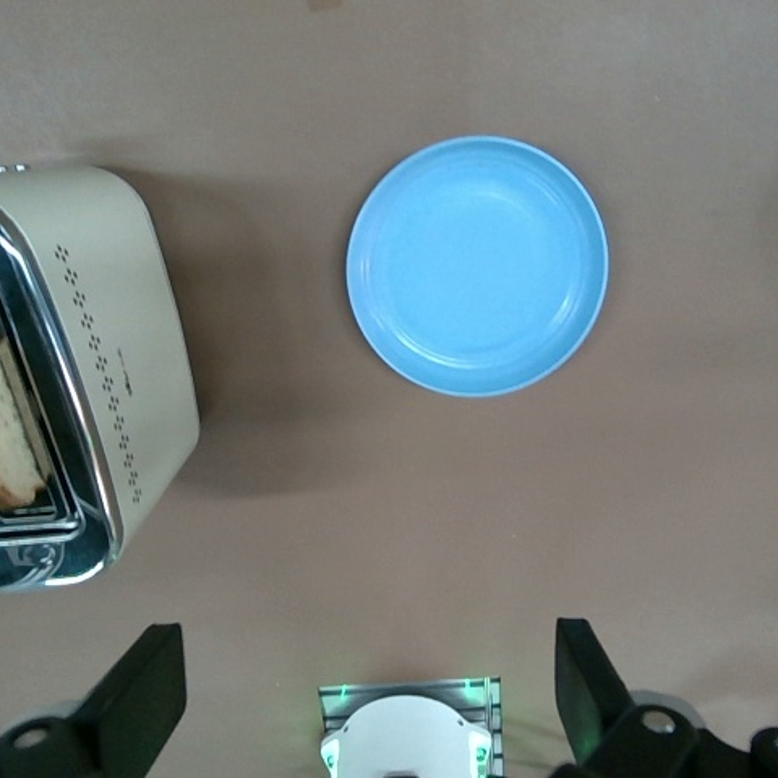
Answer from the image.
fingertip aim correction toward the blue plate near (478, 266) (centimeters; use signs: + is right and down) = [6.0, -13.4]
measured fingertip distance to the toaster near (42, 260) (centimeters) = 28.6
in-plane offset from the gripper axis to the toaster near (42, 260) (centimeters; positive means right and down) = [-18.8, -11.9]
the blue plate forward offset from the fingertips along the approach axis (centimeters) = 33.8
